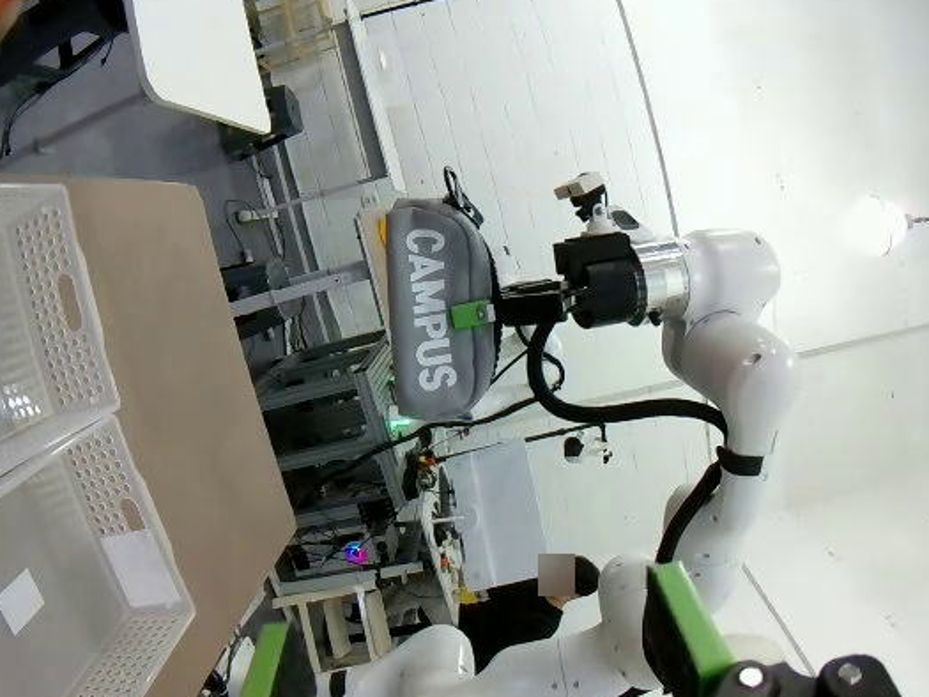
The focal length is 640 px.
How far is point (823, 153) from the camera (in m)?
3.338
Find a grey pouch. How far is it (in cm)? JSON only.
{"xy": [441, 269], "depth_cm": 57.0}
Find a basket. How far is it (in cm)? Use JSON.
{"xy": [39, 605], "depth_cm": 44.7}
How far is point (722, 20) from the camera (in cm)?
314.8
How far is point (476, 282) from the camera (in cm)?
58.1
